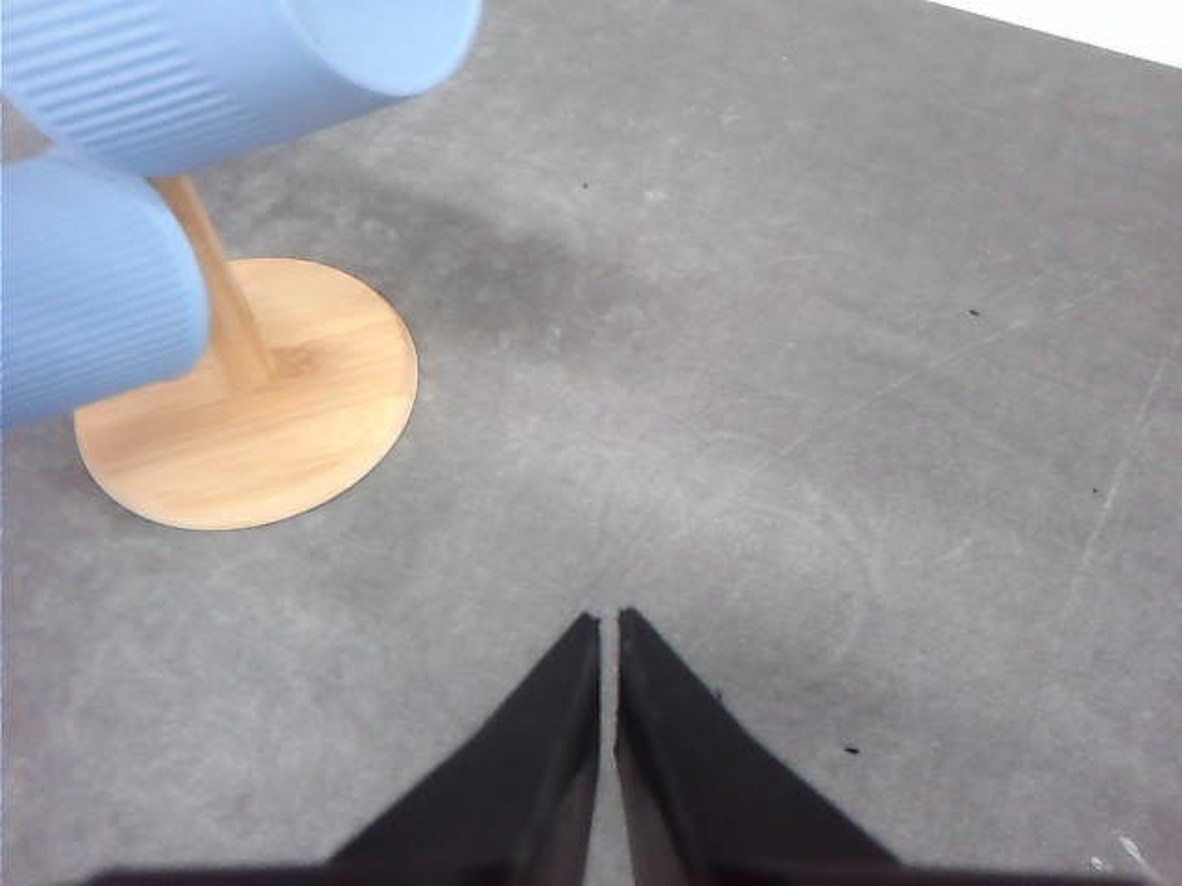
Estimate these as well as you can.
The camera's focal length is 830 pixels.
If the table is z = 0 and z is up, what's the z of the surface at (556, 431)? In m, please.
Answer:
Approx. 0.000 m.
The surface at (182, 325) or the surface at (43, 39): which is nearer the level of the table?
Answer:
The surface at (182, 325).
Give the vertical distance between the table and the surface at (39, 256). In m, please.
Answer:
Approx. 0.178 m.
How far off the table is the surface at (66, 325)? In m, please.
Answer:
Approx. 0.165 m.
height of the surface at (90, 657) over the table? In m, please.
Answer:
Approx. 0.000 m.
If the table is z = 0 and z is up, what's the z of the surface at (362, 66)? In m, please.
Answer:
Approx. 0.213 m.
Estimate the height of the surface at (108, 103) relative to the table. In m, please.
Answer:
Approx. 0.208 m.
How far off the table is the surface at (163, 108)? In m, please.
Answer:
Approx. 0.207 m.
